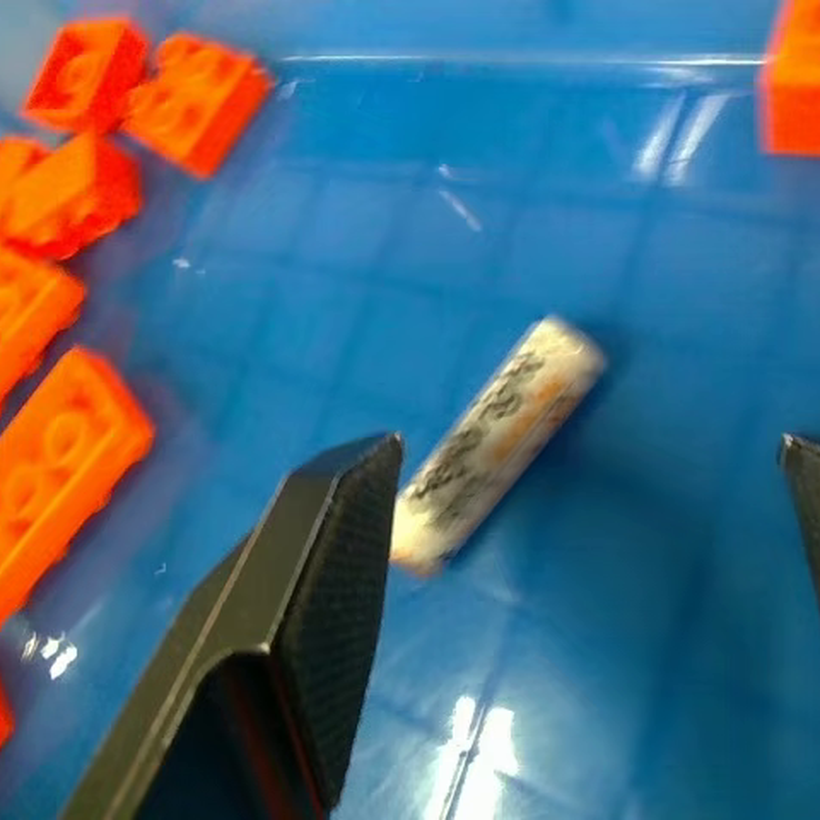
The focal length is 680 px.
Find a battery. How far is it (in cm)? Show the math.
Position in the image: (497, 439)
Edges: (456, 422), (522, 474)
Span in pixels = √((522 - 456)² + (474 - 422)²) = 84 px
Actual span ≈ 1.4 cm
Depth = focal length · actual span / span in pixels = 680 · 1.4 / 84 = 11.3 cm
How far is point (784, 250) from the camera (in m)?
0.115
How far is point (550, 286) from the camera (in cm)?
13.2
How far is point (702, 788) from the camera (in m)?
0.096
